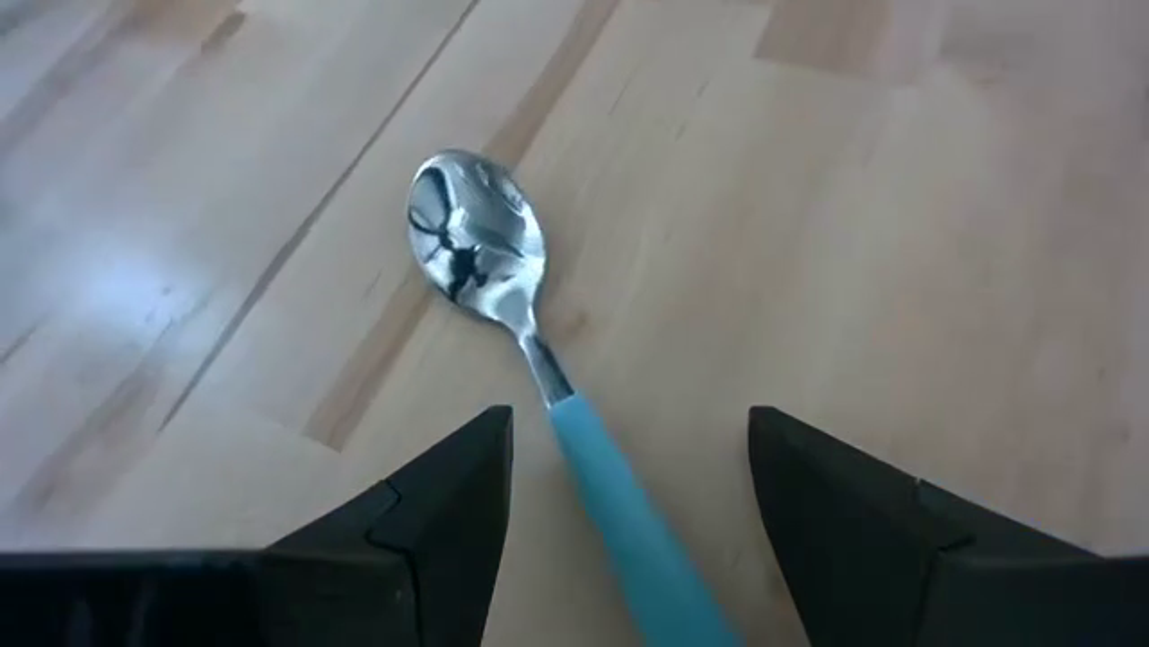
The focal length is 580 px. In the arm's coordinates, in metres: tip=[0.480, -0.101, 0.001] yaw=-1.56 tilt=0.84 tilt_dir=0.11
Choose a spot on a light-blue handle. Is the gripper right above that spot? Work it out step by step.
Light-blue handle: at (627, 538)
Going straight down, the gripper lands at: (634, 438)
Offset right in the picture ≈ -0.002 m
Offset up in the picture ≈ -0.019 m
Picture right, in the arm's axes = (cos(yaw), sin(yaw)) = (cos(-1.56), sin(-1.56)) = (0.011, -1.000)
Picture up, in the arm's axes = (-sin(yaw), cos(yaw)) = (1.000, 0.011)
Move = offset right * picture right + offset up * picture up = -0.002 * (0.011, -1.000) + (-0.019) * (1.000, 0.011) = (-0.019, 0.002) m
Target = tip + move = (0.480, -0.101) + (-0.019, 0.002) = (0.461, -0.099) m
Distance to move = sqrt((-0.019)^2 + 0.002^2) = 0.019 m
Lined up (within 0.02 m)? 0.019 < 0.02, so yes
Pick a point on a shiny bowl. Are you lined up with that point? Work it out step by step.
Shiny bowl: at (471, 234)
Going straight down, the gripper lands at: (634, 438)
Offset right in the picture ≈ -0.034 m
Offset up in the picture ≈ 0.044 m
Picture right, in the arm's axes = (cos(yaw), sin(yaw)) = (cos(-1.56), sin(-1.56)) = (0.011, -1.000)
Picture up, in the arm's axes = (-sin(yaw), cos(yaw)) = (1.000, 0.011)
Move = offset right * picture right + offset up * picture up = -0.034 * (0.011, -1.000) + 0.044 * (1.000, 0.011) = (0.044, 0.034) m
Target = tip + move = (0.480, -0.101) + (0.044, 0.034) = (0.524, -0.067) m
Distance to move = sqrt(0.044^2 + 0.034^2) = 0.056 m
Lined up (within 0.02 m)? 0.056 >= 0.02, so no
